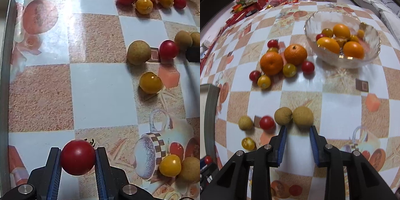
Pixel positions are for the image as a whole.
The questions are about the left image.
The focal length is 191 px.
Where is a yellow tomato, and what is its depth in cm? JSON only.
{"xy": [170, 165], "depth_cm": 16.1}
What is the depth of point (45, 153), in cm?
16.9
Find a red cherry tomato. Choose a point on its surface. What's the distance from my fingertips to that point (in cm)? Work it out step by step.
Where the fingertips would meet: at (77, 153), depth ≈ 13.1 cm
Red cherry tomato: at (78, 157), depth ≈ 11.2 cm
Forward = object depth - fingertip depth = 11.2 - 13.1 = -1.9 cm
Right of the fingertips ≈ 0.0 cm
Down from the fingertips ≈ -0.2 cm
Total distance = sqrt(forward^2 + right^2 + down^2) = sqrt((-1.9)^2 + 0.0^2 + (-0.2)^2) = 1.9 cm
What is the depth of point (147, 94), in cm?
19.2
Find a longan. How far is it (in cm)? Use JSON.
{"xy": [191, 169], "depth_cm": 15.8}
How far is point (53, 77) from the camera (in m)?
0.19
